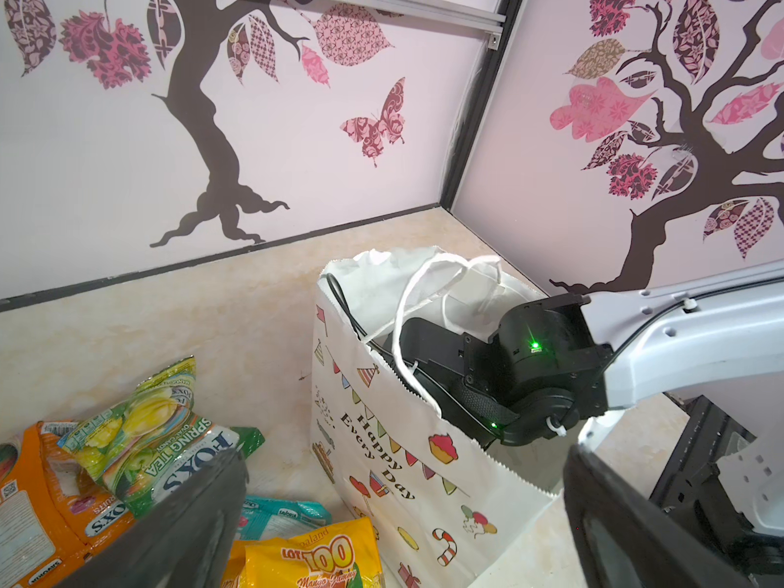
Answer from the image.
**Question:** To close the gap between the green packet near (154, 432) and the orange packet near (11, 508) by moving only the green packet near (154, 432), which way should the arm slide it in the image, left or right?
**Answer:** Left.

**Question:** Which direction, as seen by the camera, would carry the green packet near (154, 432) away from the mango packet near (312, 560) rather than toward it: right or left?
**Answer:** Left.

**Question:** To lose sight of the orange packet near (11, 508) as quickly as possible by panning, which way should the camera go, right or left?
**Answer:** Right.

**Question:** In a sideways sweep starting at the far right edge of the camera view, does the gripper line up with the teal packet near (281, 513) after or before its current spot?
**Answer:** After.

